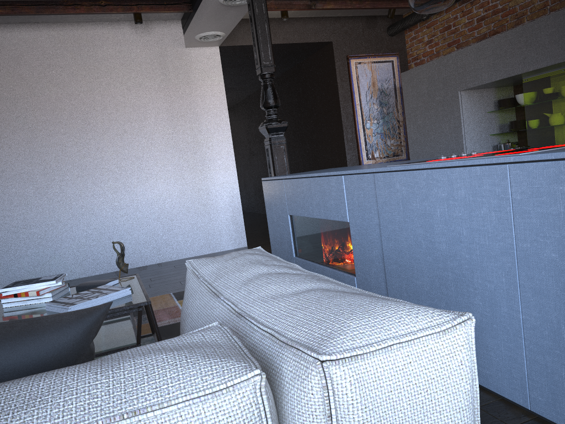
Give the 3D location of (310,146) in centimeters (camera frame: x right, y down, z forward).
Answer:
(43, -105, 744)

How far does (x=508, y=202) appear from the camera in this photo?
60.5 inches

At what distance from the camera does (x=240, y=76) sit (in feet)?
25.5

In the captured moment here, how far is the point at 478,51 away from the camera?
180 inches

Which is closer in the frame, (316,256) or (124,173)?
(316,256)

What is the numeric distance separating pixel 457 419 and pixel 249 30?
19.1ft

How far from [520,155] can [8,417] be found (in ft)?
4.69

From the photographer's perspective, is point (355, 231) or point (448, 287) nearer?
point (448, 287)

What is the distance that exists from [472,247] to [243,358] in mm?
1268

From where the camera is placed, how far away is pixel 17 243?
514cm

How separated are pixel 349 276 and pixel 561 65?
281cm

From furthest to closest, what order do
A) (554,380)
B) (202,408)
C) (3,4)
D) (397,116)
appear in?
1. (397,116)
2. (3,4)
3. (554,380)
4. (202,408)

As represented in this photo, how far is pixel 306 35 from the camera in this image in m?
6.17

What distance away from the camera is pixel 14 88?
507 centimetres

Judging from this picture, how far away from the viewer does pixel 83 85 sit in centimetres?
530

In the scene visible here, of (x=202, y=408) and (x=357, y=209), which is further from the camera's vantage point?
(x=357, y=209)

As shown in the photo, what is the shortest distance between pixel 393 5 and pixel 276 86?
2.92 meters

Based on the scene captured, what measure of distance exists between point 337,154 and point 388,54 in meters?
1.48

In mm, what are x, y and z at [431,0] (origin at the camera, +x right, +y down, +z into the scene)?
(590, -852, 1942)

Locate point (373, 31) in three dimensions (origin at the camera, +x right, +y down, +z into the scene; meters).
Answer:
(1.21, -2.44, 6.50)

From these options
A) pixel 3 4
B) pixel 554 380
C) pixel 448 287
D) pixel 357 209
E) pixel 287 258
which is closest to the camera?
pixel 554 380

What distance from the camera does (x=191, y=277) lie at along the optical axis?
1459 millimetres

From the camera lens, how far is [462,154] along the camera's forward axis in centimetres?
232
